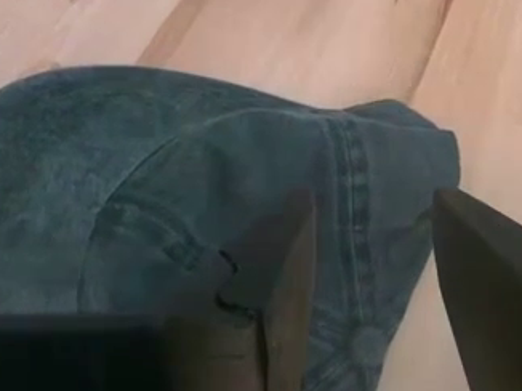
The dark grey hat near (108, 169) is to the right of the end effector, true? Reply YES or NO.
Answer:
NO
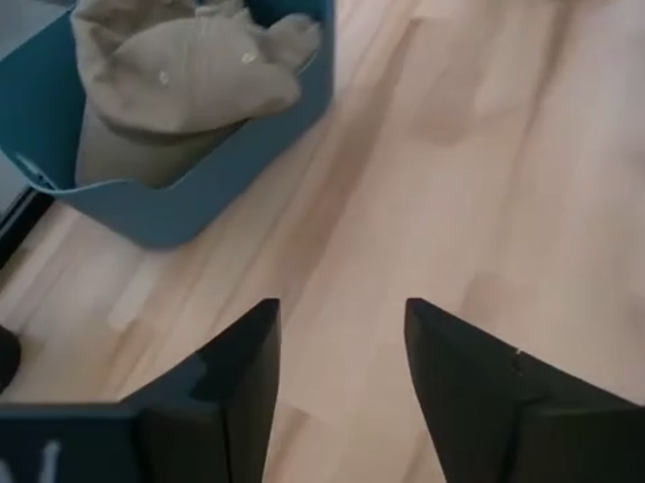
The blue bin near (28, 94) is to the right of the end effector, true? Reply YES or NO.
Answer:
NO
